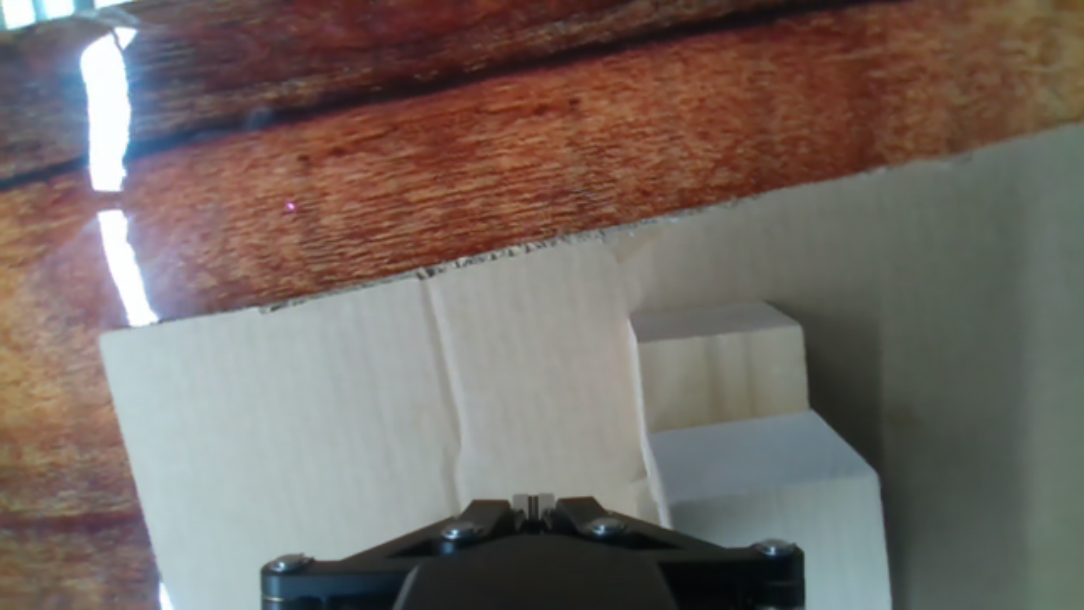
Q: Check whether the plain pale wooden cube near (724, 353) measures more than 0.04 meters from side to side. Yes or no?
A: Yes
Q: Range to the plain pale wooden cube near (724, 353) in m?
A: 0.272 meters
